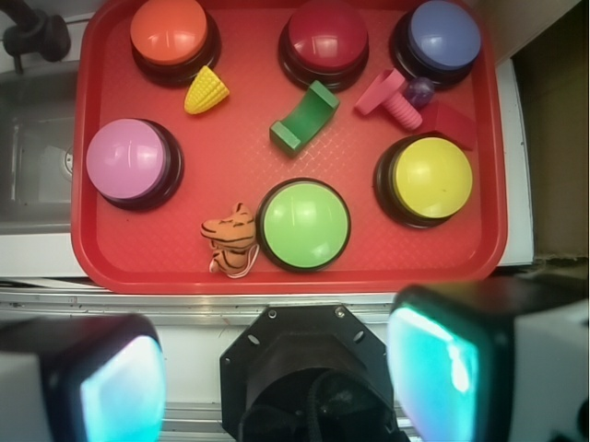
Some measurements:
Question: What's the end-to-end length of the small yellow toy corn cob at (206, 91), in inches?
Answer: 1.7 in

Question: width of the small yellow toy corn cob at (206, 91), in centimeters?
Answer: 2.7 cm

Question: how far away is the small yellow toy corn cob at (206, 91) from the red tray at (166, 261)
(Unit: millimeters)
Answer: 157 mm

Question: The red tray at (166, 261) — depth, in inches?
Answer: 11.0 in

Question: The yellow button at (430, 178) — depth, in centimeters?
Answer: 25.6 cm

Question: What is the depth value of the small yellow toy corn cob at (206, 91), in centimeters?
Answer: 26.3 cm

